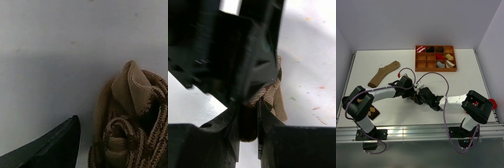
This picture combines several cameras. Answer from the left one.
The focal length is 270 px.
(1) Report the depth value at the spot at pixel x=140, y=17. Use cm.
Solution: 14 cm
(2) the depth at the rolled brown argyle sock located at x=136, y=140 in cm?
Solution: 12 cm
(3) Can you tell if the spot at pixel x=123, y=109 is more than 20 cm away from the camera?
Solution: no
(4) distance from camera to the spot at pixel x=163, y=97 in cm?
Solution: 13 cm
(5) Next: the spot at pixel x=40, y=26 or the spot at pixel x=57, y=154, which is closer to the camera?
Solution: the spot at pixel x=57, y=154
